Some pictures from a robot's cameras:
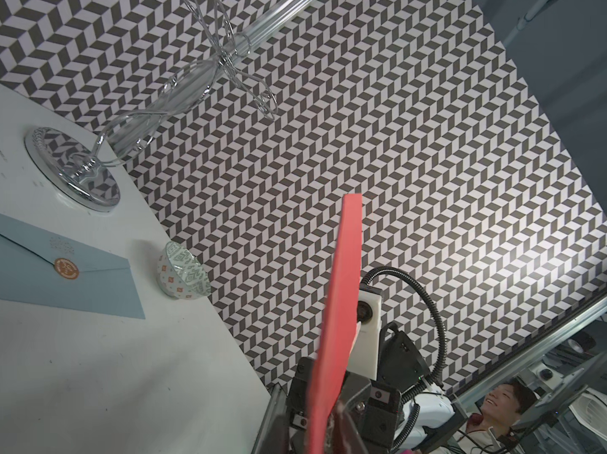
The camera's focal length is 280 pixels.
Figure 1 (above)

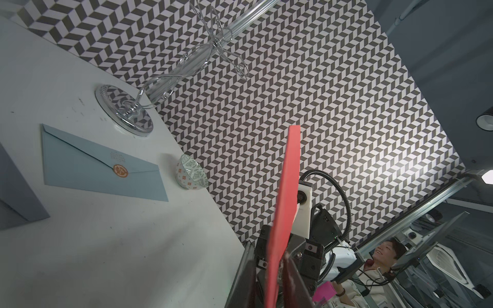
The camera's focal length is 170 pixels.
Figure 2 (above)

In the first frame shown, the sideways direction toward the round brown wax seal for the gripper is left.
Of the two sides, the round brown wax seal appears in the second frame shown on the left.
